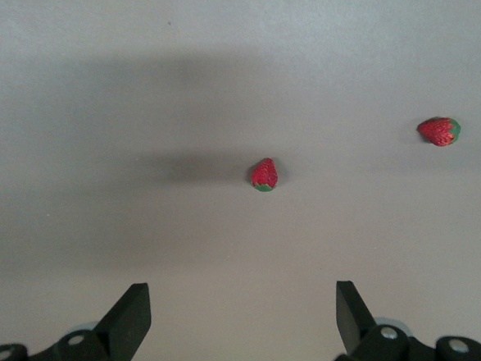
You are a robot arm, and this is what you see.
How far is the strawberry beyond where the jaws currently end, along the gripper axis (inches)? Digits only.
7.7
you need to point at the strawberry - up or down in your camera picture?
up
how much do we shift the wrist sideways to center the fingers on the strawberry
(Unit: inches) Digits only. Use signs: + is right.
0.5
